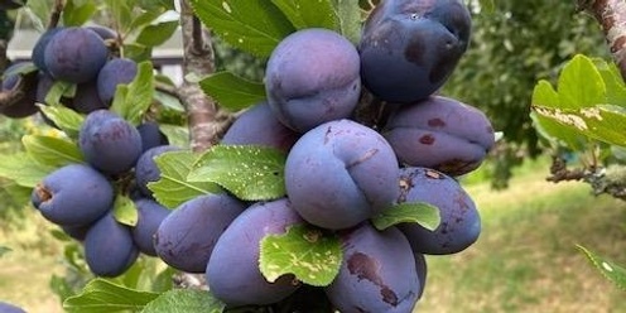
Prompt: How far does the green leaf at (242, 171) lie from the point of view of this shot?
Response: 54 cm.

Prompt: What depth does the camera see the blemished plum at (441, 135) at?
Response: 55 cm.

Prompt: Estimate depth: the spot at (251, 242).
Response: 52 cm.

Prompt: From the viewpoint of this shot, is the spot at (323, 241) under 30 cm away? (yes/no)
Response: No.

